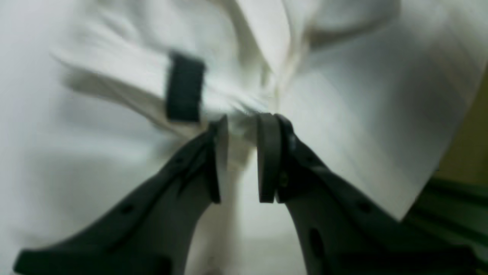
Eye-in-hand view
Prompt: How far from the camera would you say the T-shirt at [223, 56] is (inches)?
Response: approx. 4.9 in

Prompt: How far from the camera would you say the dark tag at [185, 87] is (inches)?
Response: approx. 4.8 in

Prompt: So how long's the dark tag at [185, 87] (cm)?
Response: approx. 3.9 cm

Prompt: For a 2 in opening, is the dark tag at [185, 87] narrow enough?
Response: yes

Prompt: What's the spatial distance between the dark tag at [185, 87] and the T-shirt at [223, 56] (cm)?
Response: approx. 2.9 cm

